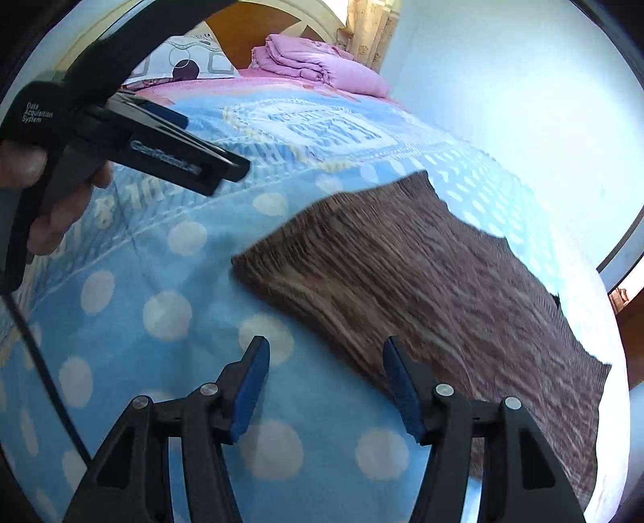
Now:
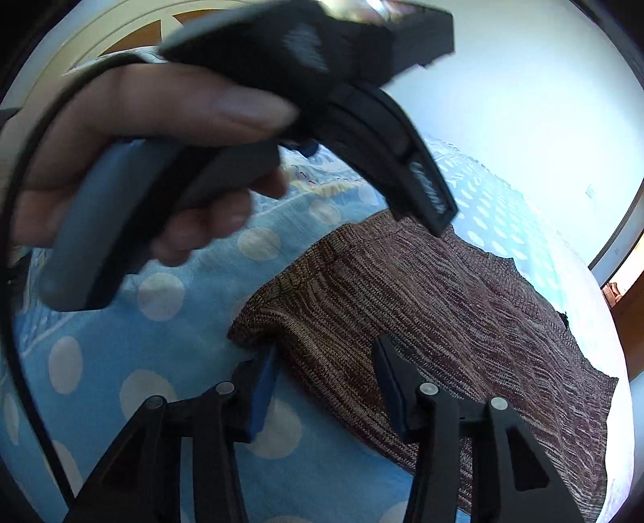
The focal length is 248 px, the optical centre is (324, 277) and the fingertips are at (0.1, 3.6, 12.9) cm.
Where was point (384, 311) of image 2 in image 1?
[370, 258]
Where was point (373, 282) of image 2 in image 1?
[361, 236]
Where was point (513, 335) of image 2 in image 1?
[495, 298]
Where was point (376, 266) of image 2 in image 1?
[366, 224]
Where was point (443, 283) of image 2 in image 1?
[430, 246]
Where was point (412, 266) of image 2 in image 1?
[401, 229]
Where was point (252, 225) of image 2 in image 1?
[267, 190]
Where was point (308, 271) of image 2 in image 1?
[306, 223]
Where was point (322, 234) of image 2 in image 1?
[322, 197]
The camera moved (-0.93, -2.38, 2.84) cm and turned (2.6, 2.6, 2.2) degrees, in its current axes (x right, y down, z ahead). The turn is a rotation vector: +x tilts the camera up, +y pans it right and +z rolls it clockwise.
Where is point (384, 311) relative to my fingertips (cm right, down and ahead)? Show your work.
Same point in image 1: (370, 258)
Lens distortion: small
Without the rotation = (370, 258) rotated by (-2.6, -2.6, -2.2) degrees = (358, 268)
Parallax in y = 268 - 311 = -43 px
Pixels from centre = 268 - 277 = -9 px
Depth = (focal length * move down - pixels from centre * move ahead) / parallax = (248 * (-2.38) - (-9) * 2.84) / (-43) = (-590.24 - (-25.56)) / (-43) = -564.68 / (-43) = 13.1 cm
Right of the camera = (x - centre x) * depth / focal length = (384 - 324) * 13.1 / 248 = 3.2 cm
Down from the camera = (y - centre y) * depth / focal length = (311 - 277) * 13.1 / 248 = 1.8 cm
Offset = (right, down, depth) - fingertips = (3.2, 1.8, 13.1) - (0.1, 3.6, 12.9) = (3.1, -1.8, 0.2) cm
Between the fingers? maybe
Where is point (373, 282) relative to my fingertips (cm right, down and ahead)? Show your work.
Same point in image 1: (361, 236)
Lens distortion: small
Without the rotation = (361, 236) rotated by (-2.6, -2.6, -2.2) degrees = (348, 247)
Parallax in y = 247 - 282 = -35 px
Pixels from centre = 247 - 277 = -30 px
Depth = (focal length * move down - pixels from centre * move ahead) / parallax = (248 * (-2.38) - (-30) * 2.84) / (-35) = (-590.24 - (-85.2)) / (-35) = -505.04 / (-35) = 14.4 cm
Right of the camera = (x - centre x) * depth / focal length = (373 - 324) * 14.4 / 248 = 2.8 cm
Down from the camera = (y - centre y) * depth / focal length = (282 - 277) * 14.4 / 248 = 0.3 cm
Offset = (right, down, depth) - fingertips = (2.8, 0.3, 14.4) - (0.1, 3.6, 12.9) = (2.7, -3.3, 1.5) cm
Between the fingers? no
